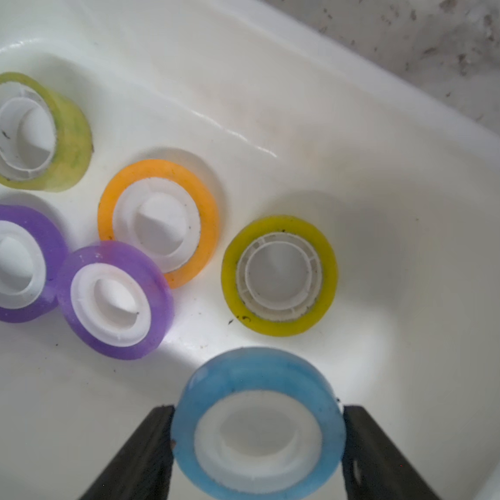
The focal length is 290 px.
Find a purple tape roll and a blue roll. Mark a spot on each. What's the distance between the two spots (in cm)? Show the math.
Purple tape roll: pixel (11, 249), depth ~ 14.6 cm
Blue roll: pixel (246, 386), depth ~ 7.8 cm
Difference across the image ~ 12.3 cm
Depth difference = 14.6 - 7.8 = 6.8 cm
Total distance = sqrt(difference across the image**2 + depth difference**2) = sqrt(12.3**2 + 6.8**2) = 14.1 cm
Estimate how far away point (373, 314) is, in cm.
13.9
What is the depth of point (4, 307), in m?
0.143
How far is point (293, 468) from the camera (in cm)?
8.4
